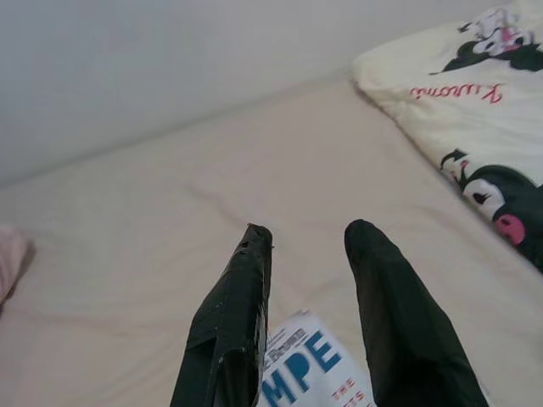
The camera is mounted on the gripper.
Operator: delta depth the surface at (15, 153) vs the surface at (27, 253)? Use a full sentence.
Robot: Measured from the camera, the surface at (15, 153) sits behind the surface at (27, 253) by 6.6 inches.
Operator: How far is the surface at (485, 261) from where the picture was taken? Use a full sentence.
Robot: In camera coordinates, the surface at (485, 261) has a depth of 17.2 inches.
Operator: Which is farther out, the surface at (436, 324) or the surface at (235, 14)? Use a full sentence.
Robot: Given the surface at (436, 324) and the surface at (235, 14), the farther one from the lens is the surface at (235, 14).
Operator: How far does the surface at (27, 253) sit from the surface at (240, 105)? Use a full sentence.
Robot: The estimated distance from the surface at (27, 253) to the surface at (240, 105) is 22.7 inches.
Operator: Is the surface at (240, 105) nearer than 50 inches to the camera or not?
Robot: Yes.
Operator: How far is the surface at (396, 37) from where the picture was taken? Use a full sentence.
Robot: Seen from the camera, the surface at (396, 37) lies at a depth of 34.1 inches.
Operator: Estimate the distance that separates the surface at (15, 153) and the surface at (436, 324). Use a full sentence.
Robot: In the real scene, the surface at (15, 153) and the surface at (436, 324) are separated by 41.7 inches, point to point.
